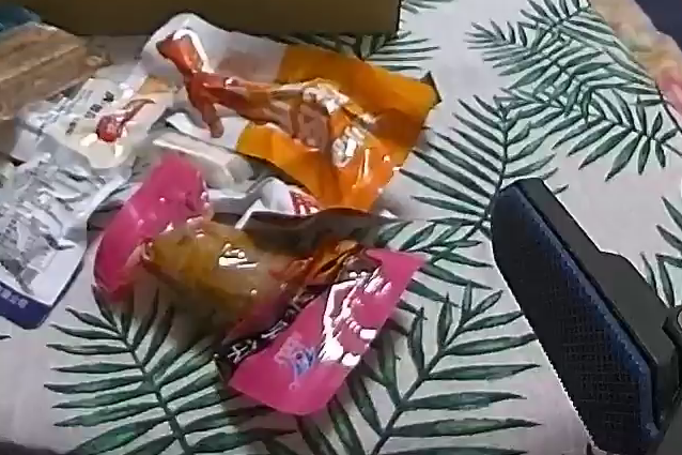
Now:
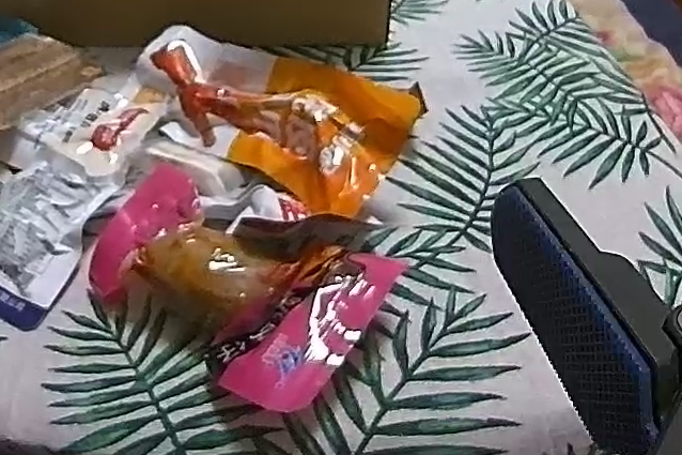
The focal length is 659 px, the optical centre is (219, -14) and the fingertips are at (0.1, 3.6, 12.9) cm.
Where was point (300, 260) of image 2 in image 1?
[314, 256]
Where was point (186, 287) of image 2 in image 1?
[196, 284]
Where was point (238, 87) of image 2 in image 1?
[247, 76]
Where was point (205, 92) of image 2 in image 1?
[213, 82]
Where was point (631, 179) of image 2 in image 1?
[647, 171]
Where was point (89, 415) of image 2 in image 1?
[95, 417]
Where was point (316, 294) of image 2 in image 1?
[330, 291]
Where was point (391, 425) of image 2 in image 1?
[408, 426]
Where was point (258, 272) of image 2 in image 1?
[269, 268]
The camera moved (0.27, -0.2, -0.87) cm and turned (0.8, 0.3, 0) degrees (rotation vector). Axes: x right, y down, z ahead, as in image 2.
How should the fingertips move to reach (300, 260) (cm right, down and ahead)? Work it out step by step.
Same point in image 1: (314, 256)
Lens distortion: too large to triangulate
Estimated depth ≈ 22.9 cm
Right of the camera ≈ 3.0 cm
Down from the camera ≈ 10.2 cm
Offset = (right, down, depth) − fingertips = (3.0, 10.2, 22.9) − (0.1, 3.6, 12.9) = (2.9, 6.6, 10.0) cm
Would closing now pinch that exact spot? no
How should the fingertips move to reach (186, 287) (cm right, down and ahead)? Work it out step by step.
Same point in image 1: (196, 284)
Lens distortion: too large to triangulate
Estimated depth ≈ 21.8 cm
Right of the camera ≈ -1.2 cm
Down from the camera ≈ 10.8 cm
Offset = (right, down, depth) − fingertips = (-1.2, 10.8, 21.8) − (0.1, 3.6, 12.9) = (-1.3, 7.2, 8.9) cm
Would closing now pinch that exact spot? no
